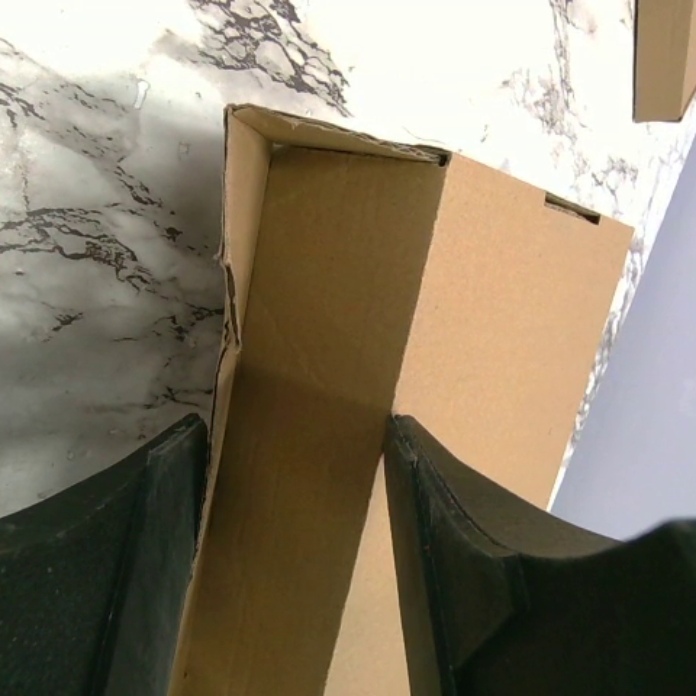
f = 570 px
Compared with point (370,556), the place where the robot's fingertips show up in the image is higher.
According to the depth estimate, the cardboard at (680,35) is 36 cm from the camera.
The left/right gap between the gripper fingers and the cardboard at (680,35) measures 24 cm to the right.
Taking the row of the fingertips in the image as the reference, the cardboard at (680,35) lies above it.
